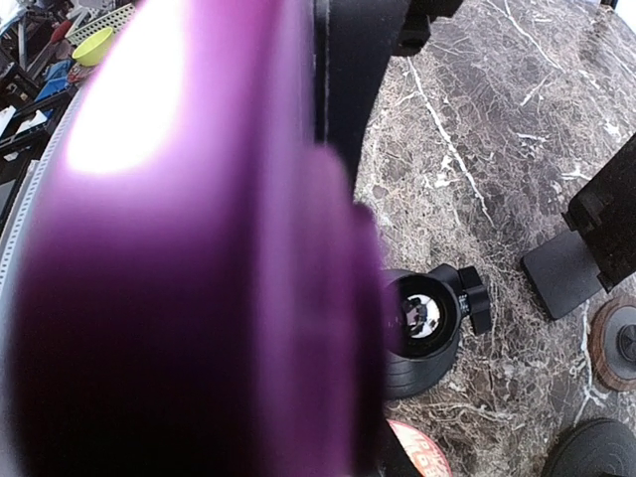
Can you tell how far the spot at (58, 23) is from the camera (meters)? 2.26 meters.
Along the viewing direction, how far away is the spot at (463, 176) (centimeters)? 33 centimeters.
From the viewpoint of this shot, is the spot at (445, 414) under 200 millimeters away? No.
